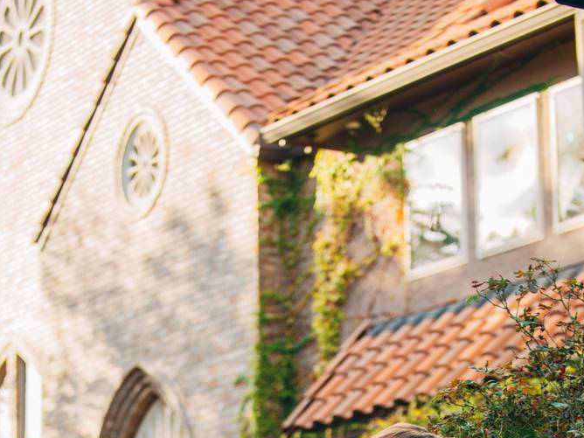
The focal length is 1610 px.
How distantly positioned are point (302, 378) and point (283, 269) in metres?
1.08

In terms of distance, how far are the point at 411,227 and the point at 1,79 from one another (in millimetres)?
7833

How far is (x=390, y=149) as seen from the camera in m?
15.2

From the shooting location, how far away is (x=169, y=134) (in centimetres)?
1680

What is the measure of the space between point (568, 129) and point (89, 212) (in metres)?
6.11

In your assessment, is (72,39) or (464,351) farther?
(72,39)

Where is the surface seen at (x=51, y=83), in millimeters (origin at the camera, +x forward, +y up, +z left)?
(19534, 1653, 2937)

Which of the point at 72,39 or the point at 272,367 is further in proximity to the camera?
the point at 72,39

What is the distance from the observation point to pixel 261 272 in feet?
50.9

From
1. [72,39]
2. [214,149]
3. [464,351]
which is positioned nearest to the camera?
[464,351]

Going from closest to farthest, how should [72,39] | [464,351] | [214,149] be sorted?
[464,351], [214,149], [72,39]

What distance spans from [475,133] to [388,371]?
235 cm

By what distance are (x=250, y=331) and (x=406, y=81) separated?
294cm

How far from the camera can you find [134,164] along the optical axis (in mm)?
17313

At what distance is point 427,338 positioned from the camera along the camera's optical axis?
13992 millimetres

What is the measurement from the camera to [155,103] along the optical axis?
1708cm

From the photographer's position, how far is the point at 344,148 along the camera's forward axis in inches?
612

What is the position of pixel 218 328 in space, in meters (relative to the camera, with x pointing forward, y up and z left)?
(15.79, -1.07, 0.73)

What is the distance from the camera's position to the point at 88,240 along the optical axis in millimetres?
17638

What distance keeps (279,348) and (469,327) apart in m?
2.41

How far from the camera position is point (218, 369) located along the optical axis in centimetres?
1573

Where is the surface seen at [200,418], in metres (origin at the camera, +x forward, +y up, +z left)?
(15.86, -1.97, 0.90)
